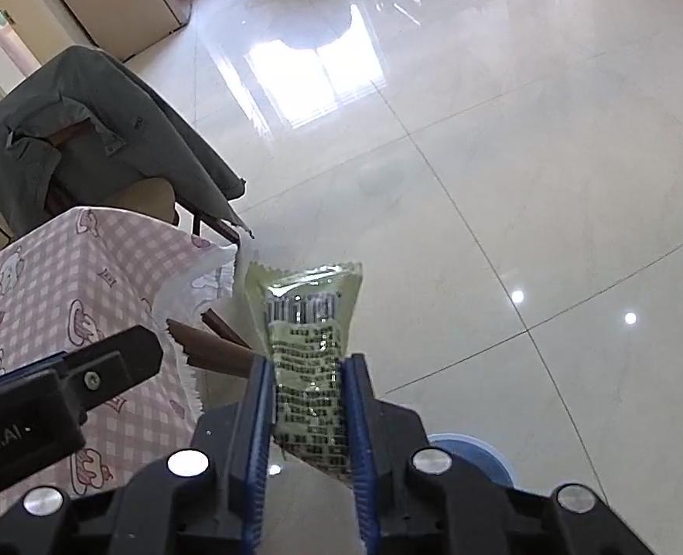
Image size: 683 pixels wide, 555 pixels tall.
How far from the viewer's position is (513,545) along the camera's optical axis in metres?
0.067

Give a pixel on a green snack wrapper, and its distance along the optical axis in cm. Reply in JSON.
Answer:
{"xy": [307, 345], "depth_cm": 12.8}

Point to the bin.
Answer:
(476, 449)

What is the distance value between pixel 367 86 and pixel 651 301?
1293 millimetres

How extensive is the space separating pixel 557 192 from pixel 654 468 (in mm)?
734

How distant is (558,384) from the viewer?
0.898m

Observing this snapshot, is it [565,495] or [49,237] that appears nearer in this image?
[565,495]

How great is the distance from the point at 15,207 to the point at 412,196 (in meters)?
1.095

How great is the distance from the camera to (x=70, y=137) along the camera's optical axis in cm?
101.1

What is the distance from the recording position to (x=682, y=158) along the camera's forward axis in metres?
1.053

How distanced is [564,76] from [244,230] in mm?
1198

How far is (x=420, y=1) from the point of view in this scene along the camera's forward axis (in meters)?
2.040

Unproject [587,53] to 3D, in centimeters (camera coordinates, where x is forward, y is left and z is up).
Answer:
(142.0, -90.9, 78.8)

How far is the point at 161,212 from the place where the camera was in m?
1.034

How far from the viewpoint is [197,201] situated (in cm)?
115.8

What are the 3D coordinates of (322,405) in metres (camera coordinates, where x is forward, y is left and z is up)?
(0.119, 0.004, -0.033)

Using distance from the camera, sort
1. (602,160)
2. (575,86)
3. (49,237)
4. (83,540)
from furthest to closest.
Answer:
(575,86)
(602,160)
(49,237)
(83,540)

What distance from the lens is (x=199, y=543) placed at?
65 millimetres

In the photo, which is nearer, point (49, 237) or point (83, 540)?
point (83, 540)
